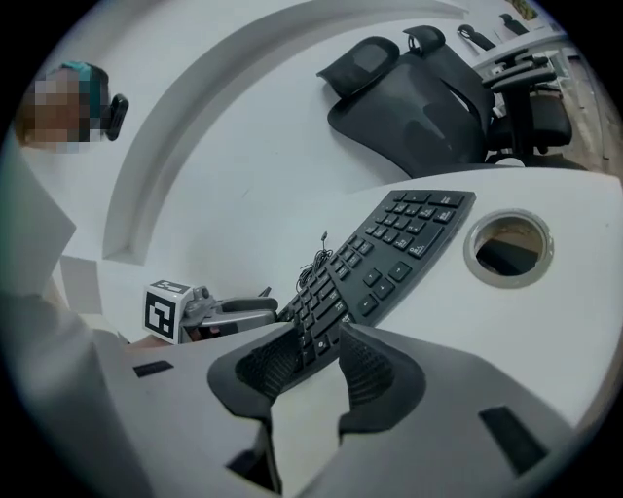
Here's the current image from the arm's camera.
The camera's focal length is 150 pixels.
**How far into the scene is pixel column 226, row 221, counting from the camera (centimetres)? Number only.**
50.9

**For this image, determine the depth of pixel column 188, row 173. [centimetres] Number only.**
43.3

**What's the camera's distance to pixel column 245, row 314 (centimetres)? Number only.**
18.7

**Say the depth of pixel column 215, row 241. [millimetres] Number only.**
522

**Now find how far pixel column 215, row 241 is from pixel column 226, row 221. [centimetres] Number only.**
9.6

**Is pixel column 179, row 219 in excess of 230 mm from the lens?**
yes

